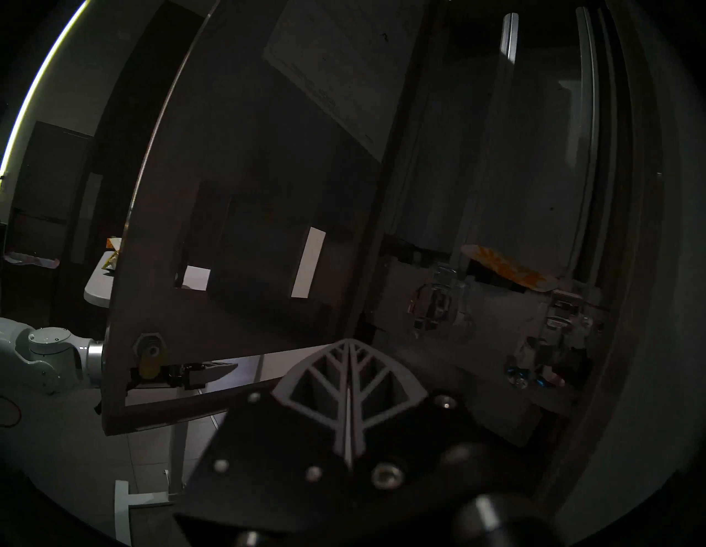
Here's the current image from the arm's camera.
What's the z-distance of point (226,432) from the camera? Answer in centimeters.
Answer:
About 6.3 cm.
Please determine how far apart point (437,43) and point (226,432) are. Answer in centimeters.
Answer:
About 53.1 cm.
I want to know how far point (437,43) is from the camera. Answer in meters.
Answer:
About 0.368 m.
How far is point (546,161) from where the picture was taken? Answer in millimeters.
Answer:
About 281 mm.
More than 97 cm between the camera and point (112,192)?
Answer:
Yes.
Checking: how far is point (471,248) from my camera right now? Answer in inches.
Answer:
About 11.2 in.
